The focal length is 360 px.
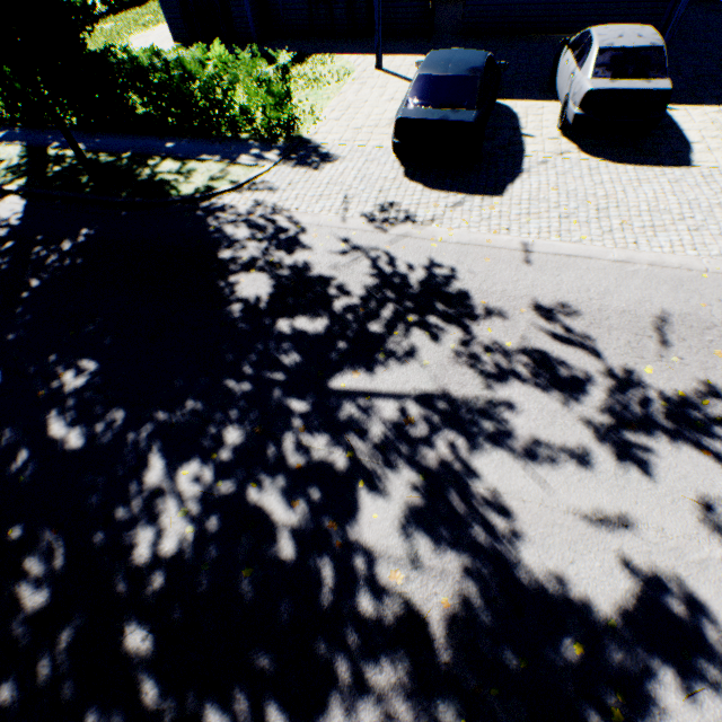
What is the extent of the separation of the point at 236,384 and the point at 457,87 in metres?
7.28

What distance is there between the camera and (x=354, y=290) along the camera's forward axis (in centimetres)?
604

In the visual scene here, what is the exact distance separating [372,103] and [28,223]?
9.50 metres

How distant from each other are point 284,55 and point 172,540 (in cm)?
1009

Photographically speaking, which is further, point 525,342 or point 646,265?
point 646,265

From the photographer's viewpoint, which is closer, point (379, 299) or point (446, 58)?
point (379, 299)

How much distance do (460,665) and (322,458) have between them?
2332 millimetres

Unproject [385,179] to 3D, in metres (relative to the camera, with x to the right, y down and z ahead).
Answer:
(0.54, -4.02, 8.01)

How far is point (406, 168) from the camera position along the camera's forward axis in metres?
8.30

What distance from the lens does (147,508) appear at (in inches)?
163

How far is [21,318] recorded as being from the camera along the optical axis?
6164mm

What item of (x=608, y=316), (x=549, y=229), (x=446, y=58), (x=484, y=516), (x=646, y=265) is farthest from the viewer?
(x=446, y=58)

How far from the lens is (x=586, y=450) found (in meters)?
4.21

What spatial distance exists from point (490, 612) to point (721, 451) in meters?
3.25

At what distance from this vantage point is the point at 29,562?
3.88 m

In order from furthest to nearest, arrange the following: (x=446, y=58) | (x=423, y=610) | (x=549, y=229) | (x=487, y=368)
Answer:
(x=446, y=58) > (x=549, y=229) > (x=487, y=368) > (x=423, y=610)

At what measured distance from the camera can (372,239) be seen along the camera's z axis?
6.82 meters

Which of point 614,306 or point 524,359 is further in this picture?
point 614,306

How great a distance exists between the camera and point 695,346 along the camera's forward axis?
4.94 metres

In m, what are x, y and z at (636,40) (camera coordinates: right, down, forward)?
(5.95, -6.92, 7.79)

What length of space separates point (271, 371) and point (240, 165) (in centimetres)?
634

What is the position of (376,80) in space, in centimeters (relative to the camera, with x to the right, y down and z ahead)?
(51, -932, 1200)

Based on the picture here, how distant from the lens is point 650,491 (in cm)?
390
